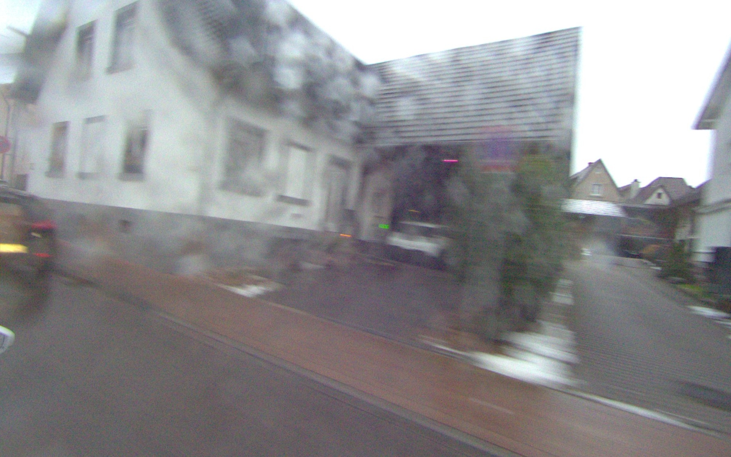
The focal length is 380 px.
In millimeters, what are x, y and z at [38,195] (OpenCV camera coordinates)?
(-10905, -1366, 12451)

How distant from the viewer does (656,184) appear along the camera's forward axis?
48365mm

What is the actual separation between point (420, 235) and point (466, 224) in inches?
285

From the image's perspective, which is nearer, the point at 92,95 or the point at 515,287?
the point at 515,287

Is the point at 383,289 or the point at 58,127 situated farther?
the point at 58,127

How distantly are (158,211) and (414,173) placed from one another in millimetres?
10553

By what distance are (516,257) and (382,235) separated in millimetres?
10208

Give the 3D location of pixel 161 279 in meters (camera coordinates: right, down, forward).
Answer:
(-4.22, 0.81, 7.70)

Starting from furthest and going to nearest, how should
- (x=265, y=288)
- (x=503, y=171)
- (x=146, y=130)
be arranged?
1. (x=146, y=130)
2. (x=265, y=288)
3. (x=503, y=171)

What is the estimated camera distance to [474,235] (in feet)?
16.9

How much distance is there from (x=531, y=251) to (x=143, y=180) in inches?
343

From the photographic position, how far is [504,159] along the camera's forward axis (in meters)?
4.70

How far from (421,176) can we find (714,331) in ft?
38.3

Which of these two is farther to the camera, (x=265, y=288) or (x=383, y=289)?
(x=383, y=289)

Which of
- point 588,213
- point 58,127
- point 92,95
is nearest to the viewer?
point 92,95

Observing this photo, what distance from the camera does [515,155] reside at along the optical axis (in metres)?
4.78

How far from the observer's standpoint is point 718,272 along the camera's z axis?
13.4 meters

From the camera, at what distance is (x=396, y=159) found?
14.9 metres

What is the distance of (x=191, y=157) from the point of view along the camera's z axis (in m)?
8.10

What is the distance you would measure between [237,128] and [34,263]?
4.78 meters

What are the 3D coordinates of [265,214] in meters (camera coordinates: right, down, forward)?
(-2.70, -0.61, 9.98)

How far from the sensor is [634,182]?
167 ft

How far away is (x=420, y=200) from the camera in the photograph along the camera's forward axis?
17.4 meters
